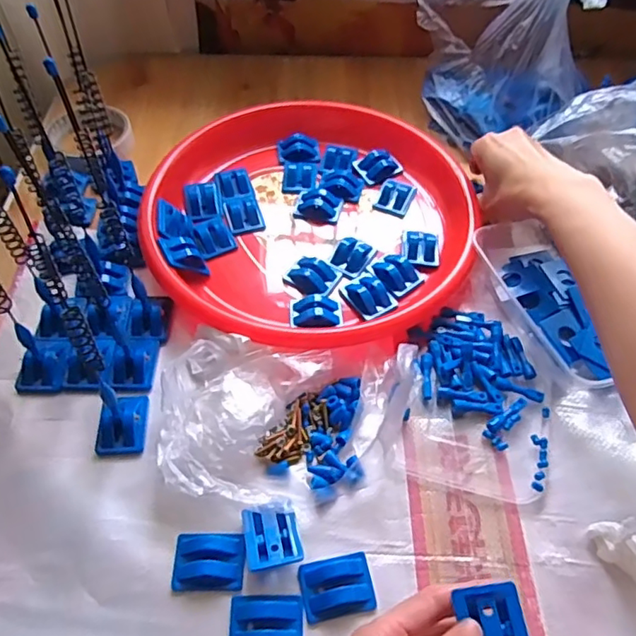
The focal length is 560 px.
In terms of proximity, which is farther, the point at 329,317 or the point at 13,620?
the point at 329,317

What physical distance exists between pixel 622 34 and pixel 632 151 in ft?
1.183

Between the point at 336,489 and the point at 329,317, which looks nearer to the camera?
the point at 336,489

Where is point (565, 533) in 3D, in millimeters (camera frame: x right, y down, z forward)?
(167, 145, 380)

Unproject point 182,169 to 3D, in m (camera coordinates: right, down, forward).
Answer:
(-0.134, -0.147, 0.558)

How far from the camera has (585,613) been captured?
13.90 inches

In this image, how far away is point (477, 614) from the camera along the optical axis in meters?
0.300

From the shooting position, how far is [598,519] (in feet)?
1.254

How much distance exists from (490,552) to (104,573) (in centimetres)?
24.9

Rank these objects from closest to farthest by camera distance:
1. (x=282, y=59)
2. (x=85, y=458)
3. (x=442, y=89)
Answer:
(x=85, y=458), (x=442, y=89), (x=282, y=59)

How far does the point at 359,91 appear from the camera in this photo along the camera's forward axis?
2.240ft

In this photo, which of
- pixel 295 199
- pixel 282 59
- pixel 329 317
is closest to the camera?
pixel 329 317

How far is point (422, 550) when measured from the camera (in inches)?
14.60

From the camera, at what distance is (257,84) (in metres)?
0.688

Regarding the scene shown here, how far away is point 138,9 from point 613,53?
0.607 meters

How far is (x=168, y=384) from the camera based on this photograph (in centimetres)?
40.6

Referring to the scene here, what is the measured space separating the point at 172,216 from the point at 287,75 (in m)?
0.300

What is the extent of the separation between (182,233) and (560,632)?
0.416m

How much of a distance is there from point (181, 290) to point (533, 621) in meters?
0.336

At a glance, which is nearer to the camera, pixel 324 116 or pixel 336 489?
pixel 336 489

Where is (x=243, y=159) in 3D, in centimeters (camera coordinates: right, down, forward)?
(-7.8, -16.6, 58.9)

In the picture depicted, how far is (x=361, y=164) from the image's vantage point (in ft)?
1.908

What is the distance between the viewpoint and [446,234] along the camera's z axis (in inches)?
20.56
